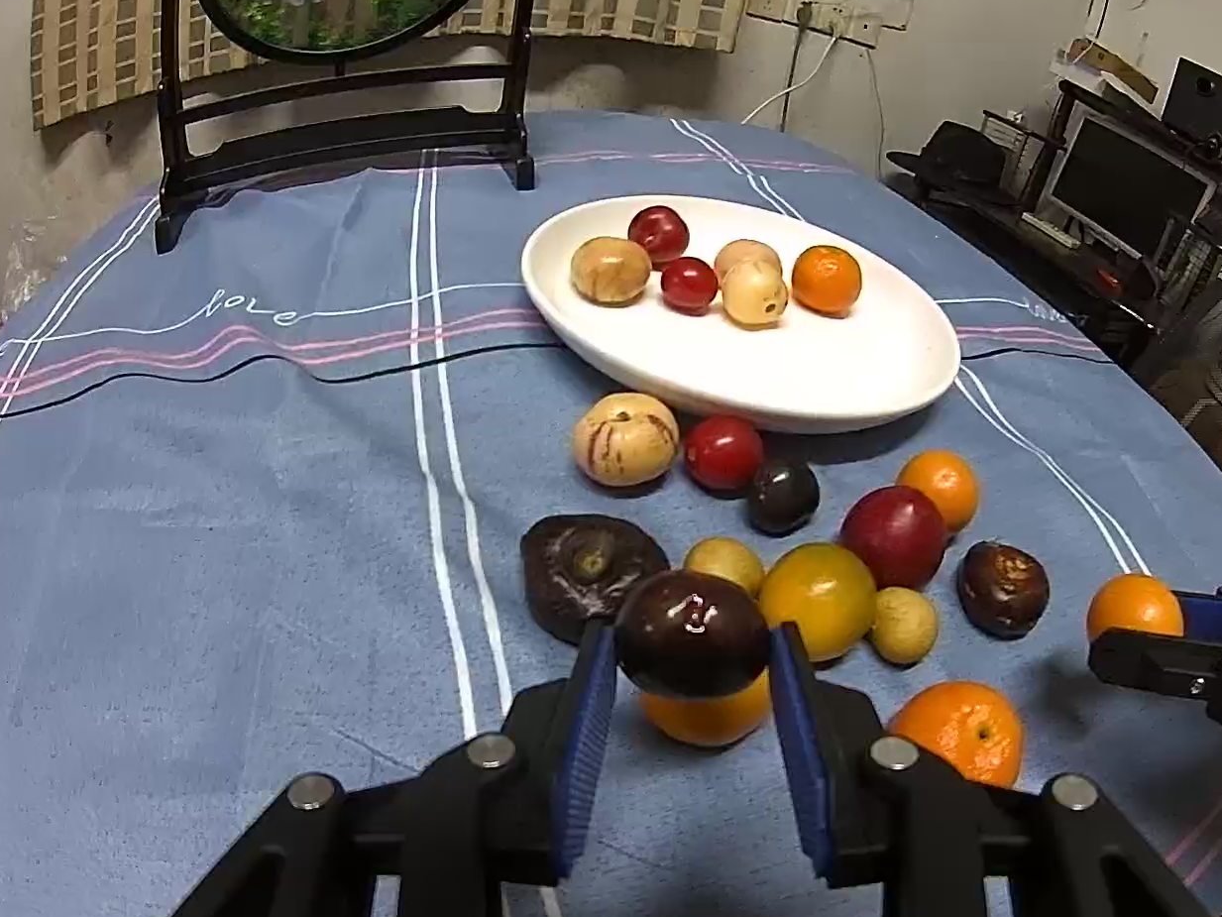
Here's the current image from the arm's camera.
(1) If this photo were turned upside down, would the red fruit @ (896, 529) show up to the left or right of the tan fruit @ (626, 440)?
Solution: left
(2) Which half of the picture would contain the red fruit @ (896, 529), right or left, after a flip that keeps the top and bottom edges where they are?
Solution: left
(3) If the items were numbered upward starting from the bottom of the picture, which of the large dark purple fruit @ (692, 637) or the tan fruit @ (626, 440) gets the smaller number?
Solution: the large dark purple fruit
